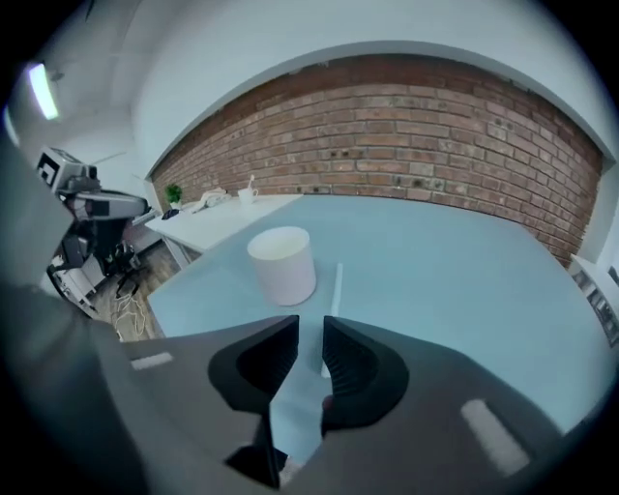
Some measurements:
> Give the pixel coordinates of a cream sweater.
cream sweater not visible
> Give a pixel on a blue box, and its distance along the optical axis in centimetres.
not in the image
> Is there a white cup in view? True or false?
true
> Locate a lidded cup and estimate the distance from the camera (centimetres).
no lidded cup visible
